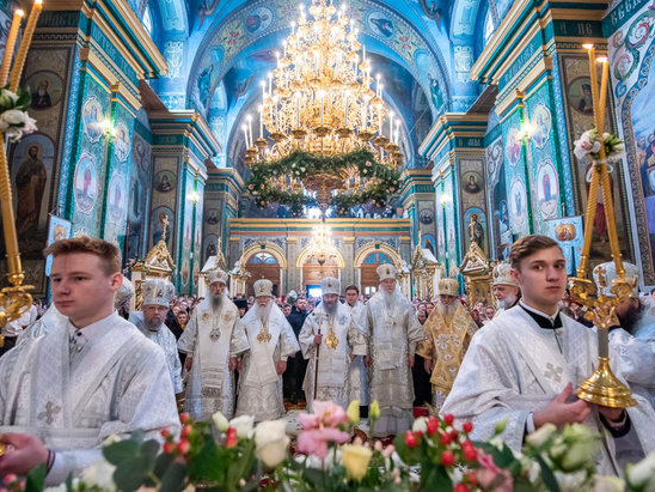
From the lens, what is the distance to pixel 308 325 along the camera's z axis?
6.14 meters

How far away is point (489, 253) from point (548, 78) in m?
6.28

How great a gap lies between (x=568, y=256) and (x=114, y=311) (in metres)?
7.83

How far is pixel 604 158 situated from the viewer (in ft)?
5.29

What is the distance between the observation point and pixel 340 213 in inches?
458

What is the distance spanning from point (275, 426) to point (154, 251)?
9148mm

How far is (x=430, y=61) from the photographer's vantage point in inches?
620

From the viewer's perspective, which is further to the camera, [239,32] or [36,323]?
[239,32]

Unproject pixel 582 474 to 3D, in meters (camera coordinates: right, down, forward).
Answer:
(0.57, 0.51, 0.92)

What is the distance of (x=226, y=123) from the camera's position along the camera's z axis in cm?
2053

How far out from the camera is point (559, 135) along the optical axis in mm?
8065

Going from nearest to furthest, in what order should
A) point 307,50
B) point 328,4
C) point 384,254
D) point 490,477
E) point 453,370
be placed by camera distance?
1. point 490,477
2. point 453,370
3. point 307,50
4. point 328,4
5. point 384,254

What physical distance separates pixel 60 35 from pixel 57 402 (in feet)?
28.8

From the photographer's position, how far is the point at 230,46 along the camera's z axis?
16592 mm

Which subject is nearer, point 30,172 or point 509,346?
point 509,346

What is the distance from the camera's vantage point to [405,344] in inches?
236

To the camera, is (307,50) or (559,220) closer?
(559,220)

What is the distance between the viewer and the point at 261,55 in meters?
19.7

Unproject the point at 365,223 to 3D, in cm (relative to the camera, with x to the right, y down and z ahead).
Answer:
(218, -131, 2380)

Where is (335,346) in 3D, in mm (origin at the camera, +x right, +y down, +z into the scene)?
(111, 1454, 5927)

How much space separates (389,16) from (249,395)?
15965 mm

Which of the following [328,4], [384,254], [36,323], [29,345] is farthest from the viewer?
[384,254]

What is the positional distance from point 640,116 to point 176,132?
1258 cm
